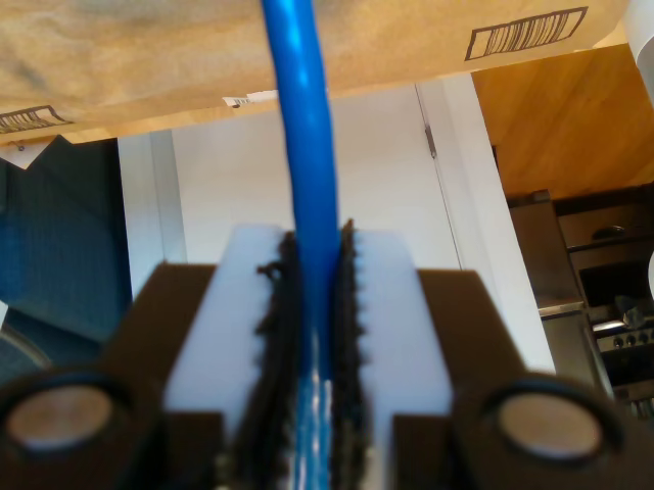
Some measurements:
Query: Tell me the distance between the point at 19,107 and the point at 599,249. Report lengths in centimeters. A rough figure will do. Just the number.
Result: 324
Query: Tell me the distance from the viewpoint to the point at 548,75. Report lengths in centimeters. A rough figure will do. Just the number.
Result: 243
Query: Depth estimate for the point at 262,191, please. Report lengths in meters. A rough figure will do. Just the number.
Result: 1.94
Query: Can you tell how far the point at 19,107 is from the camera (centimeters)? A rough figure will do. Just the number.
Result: 41
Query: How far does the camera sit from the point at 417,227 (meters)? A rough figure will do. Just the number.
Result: 1.83
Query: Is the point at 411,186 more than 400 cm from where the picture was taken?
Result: No
